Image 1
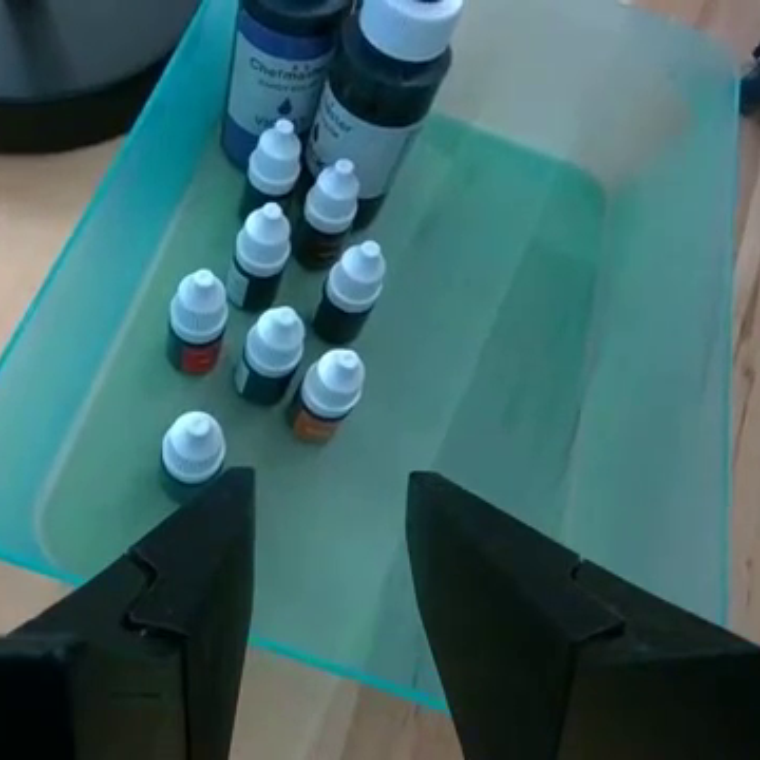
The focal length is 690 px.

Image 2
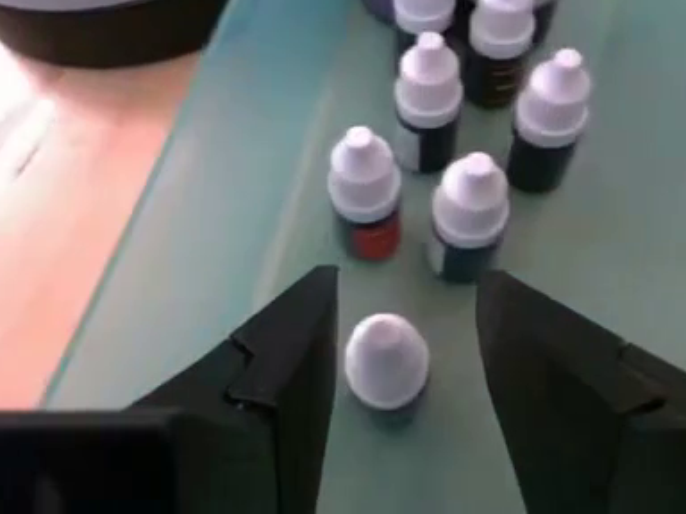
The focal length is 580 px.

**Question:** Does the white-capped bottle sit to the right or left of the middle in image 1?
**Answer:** left

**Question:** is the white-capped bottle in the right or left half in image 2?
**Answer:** right

